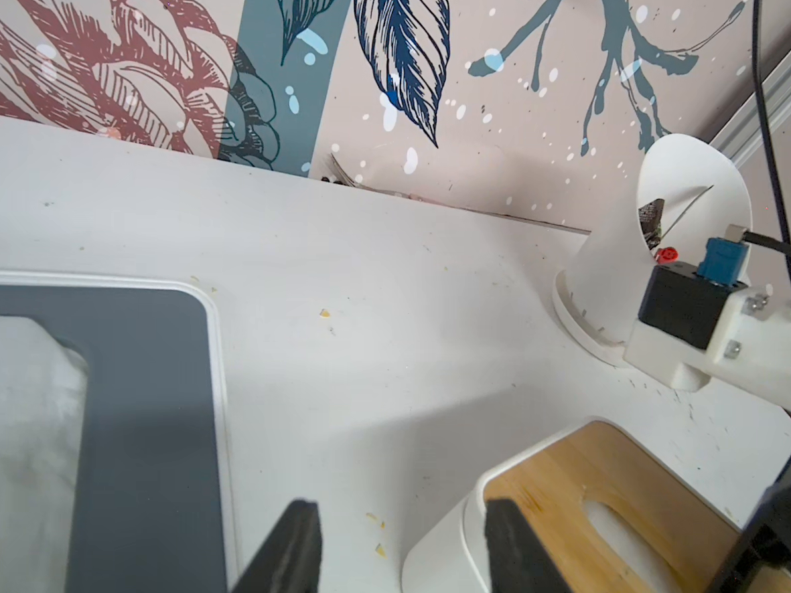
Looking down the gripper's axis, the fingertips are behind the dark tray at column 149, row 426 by 9.8cm.
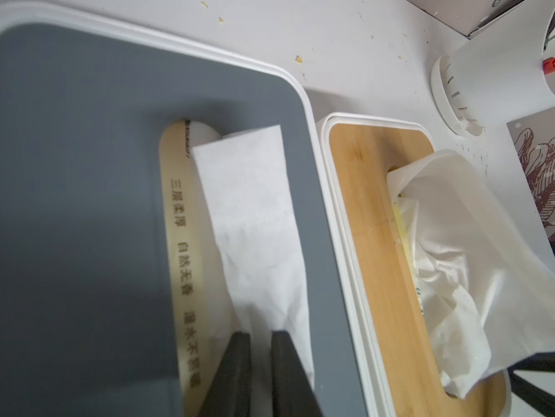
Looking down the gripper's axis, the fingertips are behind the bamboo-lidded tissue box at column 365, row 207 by 6.7cm.
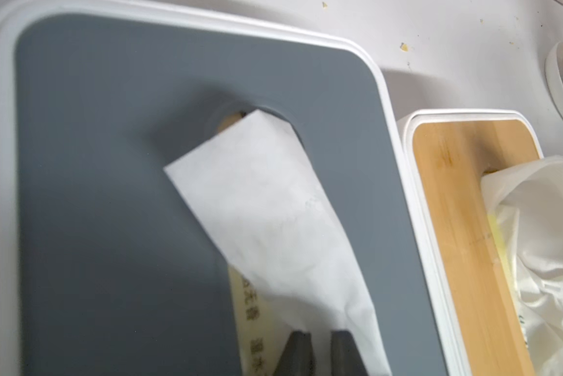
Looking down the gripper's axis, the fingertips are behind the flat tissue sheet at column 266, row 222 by 1.6cm.
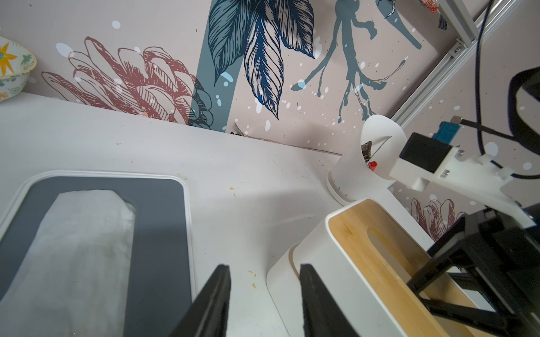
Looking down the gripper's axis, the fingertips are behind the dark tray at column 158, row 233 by 10.3cm.
